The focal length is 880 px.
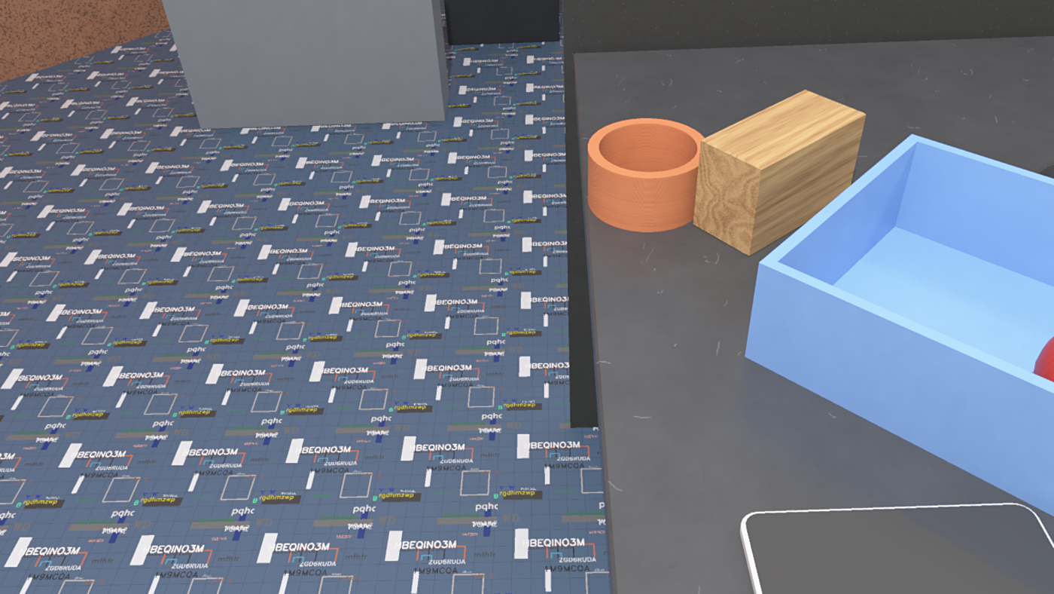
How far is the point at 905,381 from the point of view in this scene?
486 mm

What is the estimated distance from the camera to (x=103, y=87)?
2.372 meters

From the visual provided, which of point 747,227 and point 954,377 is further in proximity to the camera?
point 747,227

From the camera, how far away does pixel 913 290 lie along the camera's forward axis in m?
0.605

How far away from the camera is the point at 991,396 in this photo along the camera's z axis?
1.485 ft

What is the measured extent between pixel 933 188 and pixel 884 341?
201mm

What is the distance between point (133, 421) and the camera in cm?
139.6

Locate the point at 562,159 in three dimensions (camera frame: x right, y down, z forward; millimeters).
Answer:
(78, -307, 1974)

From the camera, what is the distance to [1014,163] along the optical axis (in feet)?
2.402

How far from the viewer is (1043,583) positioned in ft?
1.386

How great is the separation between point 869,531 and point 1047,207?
0.906 ft

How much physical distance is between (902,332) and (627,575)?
195 mm

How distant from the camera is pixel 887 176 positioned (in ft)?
1.981

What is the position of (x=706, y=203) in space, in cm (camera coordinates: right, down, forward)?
(13.4, -7.0, 65.9)

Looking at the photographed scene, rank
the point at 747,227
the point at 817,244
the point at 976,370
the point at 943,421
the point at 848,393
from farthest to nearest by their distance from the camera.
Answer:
the point at 747,227 > the point at 817,244 > the point at 848,393 > the point at 943,421 > the point at 976,370

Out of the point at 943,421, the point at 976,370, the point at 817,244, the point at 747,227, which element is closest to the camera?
the point at 976,370

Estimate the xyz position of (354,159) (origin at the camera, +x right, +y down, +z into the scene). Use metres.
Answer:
(-0.394, -0.313, 2.013)

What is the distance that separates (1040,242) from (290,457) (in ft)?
3.437

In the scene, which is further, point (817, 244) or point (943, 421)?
point (817, 244)

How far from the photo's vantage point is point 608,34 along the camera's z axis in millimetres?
955

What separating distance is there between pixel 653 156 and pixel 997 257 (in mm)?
266

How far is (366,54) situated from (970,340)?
1.707m
